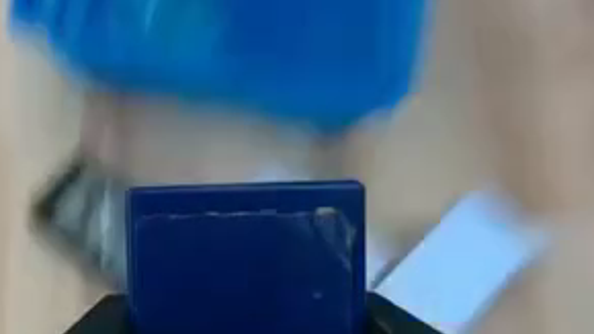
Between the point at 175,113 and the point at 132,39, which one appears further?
the point at 175,113

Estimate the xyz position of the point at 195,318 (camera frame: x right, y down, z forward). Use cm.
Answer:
(-1.4, 2.1, 8.8)

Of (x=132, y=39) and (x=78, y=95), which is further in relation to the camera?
(x=78, y=95)

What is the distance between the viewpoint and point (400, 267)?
10.79 inches

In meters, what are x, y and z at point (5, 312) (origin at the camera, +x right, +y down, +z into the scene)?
(-0.121, 0.060, 0.256)

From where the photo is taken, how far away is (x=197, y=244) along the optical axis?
0.292 feet

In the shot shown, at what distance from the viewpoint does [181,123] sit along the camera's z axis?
11.68 inches

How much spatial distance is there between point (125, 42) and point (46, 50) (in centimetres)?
6.9

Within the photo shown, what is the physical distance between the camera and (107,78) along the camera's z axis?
0.933ft

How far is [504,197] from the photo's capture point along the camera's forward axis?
308mm

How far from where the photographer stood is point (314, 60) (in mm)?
264

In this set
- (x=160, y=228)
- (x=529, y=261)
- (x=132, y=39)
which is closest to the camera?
(x=160, y=228)

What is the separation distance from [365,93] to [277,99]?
0.117 feet

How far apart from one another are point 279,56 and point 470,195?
0.325 feet

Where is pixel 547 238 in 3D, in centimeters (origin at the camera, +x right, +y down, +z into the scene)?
(10.5, 3.1, 30.5)

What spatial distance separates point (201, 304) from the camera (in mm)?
89

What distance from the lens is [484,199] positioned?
11.42 inches

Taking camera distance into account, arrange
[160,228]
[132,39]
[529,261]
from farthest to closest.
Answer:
[529,261] → [132,39] → [160,228]

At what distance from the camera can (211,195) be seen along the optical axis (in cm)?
9.0

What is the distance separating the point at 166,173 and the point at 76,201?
0.042 m

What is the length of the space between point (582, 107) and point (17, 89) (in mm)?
259

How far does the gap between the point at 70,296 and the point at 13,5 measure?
0.389ft

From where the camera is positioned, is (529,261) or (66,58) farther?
(529,261)
